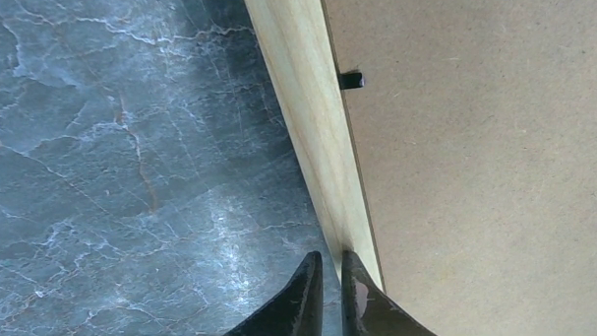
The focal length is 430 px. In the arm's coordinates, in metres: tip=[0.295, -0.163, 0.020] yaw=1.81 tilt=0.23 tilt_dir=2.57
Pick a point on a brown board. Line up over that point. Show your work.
Brown board: pixel (548, 107)
Where the gripper would land: (325, 234)
Error right in the picture ≈ 0.069 m
Error up in the picture ≈ 0.049 m
Picture right, in the arm's axes = (cos(yaw), sin(yaw)) = (cos(1.81), sin(1.81)) = (-0.237, 0.972)
Picture up, in the arm's axes = (-sin(yaw), cos(yaw)) = (-0.972, -0.237)
Move = error right · picture right + error up · picture up = 0.069 · (-0.237, 0.972) + 0.049 · (-0.972, -0.237) = (-0.064, 0.055) m
Goal = tip + move = (0.295, -0.163) + (-0.064, 0.055) = (0.231, -0.108) m
Distance to move = √((-0.064)² + 0.055²) = 0.084 m
Lined up before the move (within 0.02 m)? 0.084 ≥ 0.02, so no
